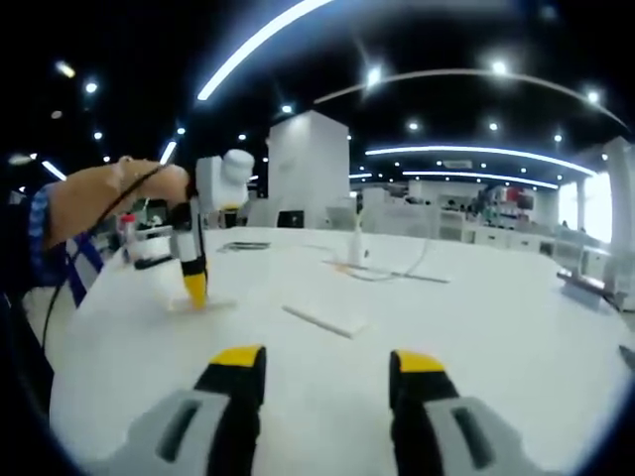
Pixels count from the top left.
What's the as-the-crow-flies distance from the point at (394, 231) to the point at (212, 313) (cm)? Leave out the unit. 135.3
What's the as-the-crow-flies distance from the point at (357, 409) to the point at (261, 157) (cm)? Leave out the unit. 569.6
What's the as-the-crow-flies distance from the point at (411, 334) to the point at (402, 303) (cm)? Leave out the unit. 7.7
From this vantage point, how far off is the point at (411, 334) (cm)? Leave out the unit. 19.9
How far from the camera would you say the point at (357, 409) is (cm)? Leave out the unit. 11.2
